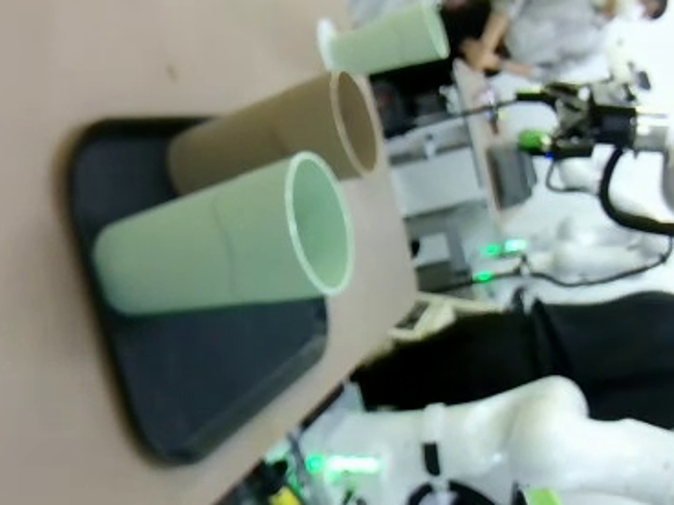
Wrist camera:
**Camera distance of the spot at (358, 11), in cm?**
334.2 centimetres

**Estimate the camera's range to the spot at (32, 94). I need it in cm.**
40.5 centimetres

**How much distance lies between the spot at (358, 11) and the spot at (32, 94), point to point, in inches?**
124.8 inches

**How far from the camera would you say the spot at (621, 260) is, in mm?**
2259 millimetres

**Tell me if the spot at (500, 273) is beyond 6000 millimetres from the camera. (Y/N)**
N

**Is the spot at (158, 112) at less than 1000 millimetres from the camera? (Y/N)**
Y

